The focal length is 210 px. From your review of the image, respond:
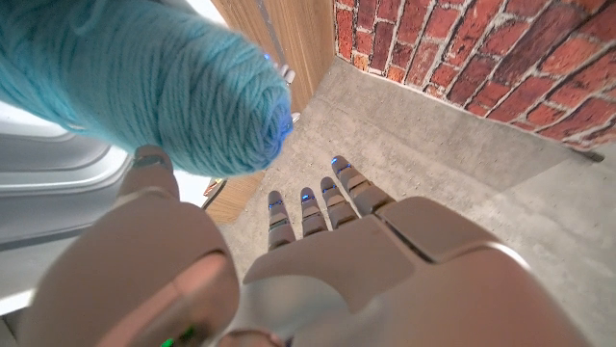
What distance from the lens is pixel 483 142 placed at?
69.8 centimetres

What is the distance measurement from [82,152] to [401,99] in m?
0.84

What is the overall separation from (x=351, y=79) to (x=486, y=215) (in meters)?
0.61

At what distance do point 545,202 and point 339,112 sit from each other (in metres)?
0.68

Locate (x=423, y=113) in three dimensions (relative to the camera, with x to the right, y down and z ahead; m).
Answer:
(0.424, -0.214, 0.750)

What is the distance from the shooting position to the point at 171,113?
12.1 cm

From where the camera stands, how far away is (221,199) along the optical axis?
26.09 inches

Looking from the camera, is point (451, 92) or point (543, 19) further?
point (451, 92)

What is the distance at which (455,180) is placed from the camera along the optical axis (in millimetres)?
694

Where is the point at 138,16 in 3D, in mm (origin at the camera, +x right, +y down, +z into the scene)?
(-95, -86, 123)

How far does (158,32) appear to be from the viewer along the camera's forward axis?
120 millimetres

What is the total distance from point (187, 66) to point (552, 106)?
33.52 inches

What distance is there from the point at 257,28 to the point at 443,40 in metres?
0.49

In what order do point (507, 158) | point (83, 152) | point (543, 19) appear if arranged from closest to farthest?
point (83, 152), point (543, 19), point (507, 158)

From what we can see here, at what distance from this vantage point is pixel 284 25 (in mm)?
527

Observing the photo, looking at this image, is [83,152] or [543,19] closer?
[83,152]

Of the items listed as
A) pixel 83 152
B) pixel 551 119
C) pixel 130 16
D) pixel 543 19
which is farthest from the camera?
pixel 551 119

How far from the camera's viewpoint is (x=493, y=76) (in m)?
0.58

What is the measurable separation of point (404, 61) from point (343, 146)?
313 mm

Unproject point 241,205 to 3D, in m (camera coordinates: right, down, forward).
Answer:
(-0.229, 0.088, 0.789)

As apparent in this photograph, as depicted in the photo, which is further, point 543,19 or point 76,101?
point 543,19

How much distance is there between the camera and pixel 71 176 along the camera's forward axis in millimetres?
208

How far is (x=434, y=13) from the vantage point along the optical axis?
0.53 metres
